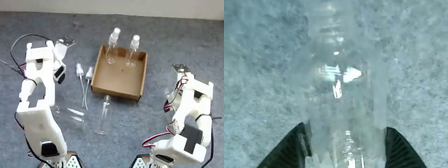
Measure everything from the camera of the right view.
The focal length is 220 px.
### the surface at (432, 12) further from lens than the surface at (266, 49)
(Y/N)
N

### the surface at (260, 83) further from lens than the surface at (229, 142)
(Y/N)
N

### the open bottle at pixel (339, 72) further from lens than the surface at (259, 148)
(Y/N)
N

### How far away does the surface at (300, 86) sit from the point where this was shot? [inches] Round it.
5

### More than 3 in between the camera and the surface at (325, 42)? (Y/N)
Y

